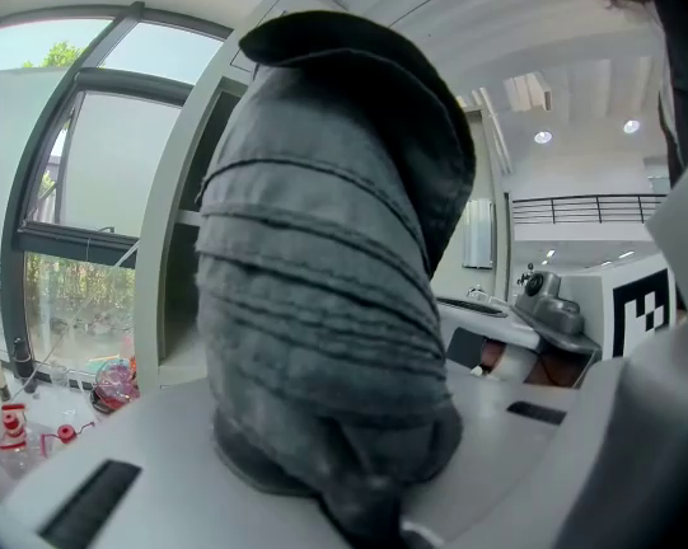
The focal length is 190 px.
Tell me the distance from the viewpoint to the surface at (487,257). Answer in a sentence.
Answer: The surface at (487,257) is at a depth of 0.203m.
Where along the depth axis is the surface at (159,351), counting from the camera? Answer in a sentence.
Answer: From the viewpoint of this photo, the surface at (159,351) is 0.177m away.
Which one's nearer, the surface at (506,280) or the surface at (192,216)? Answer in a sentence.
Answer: Weighing the surface at (506,280) against the surface at (192,216) for camera distance, the nearer is the surface at (506,280).
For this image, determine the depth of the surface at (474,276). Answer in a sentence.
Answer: Along the camera's viewing axis, the surface at (474,276) is 0.213m out.
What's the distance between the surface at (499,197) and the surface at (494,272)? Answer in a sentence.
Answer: The surface at (494,272) lies at a distance from the surface at (499,197) of about 0.093m.
